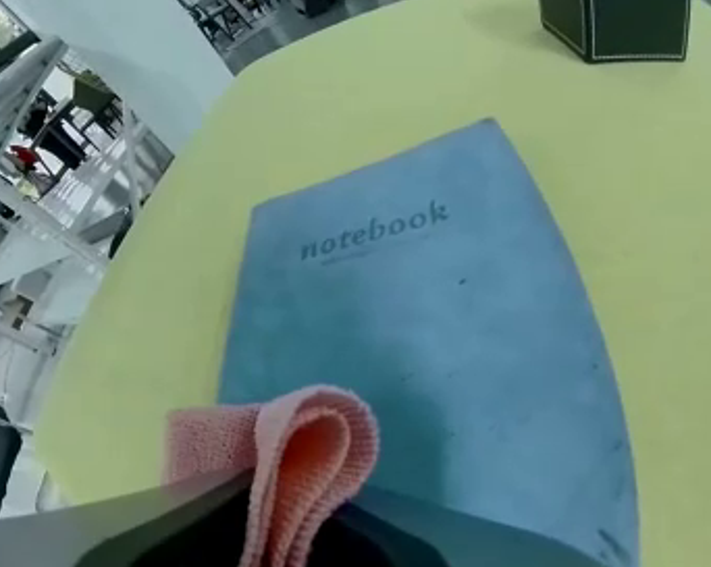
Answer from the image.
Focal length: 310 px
Pixel (125, 96): how much farther than pixel (102, 428)? Round it. Say it as you would aloud.
twenty-one inches
Which is at less depth: pixel (543, 163) or pixel (379, 370)?
pixel (379, 370)
Length of the straight line joining the notebook near (437, 335) and pixel (543, 163)? Round it. Say it as you would aloud.
four inches
Is pixel (400, 283) nearer to the camera than pixel (466, 406), or the other way round?
pixel (466, 406)
Which lies at a shorter distance from the camera: pixel (119, 163) or the notebook near (437, 335)?
the notebook near (437, 335)
